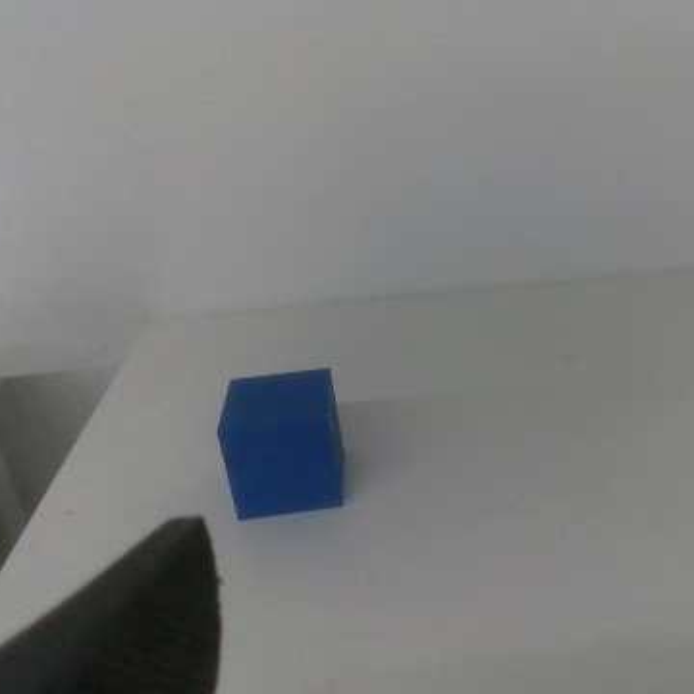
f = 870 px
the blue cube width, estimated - 0.054 metres
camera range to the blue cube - 0.403 metres
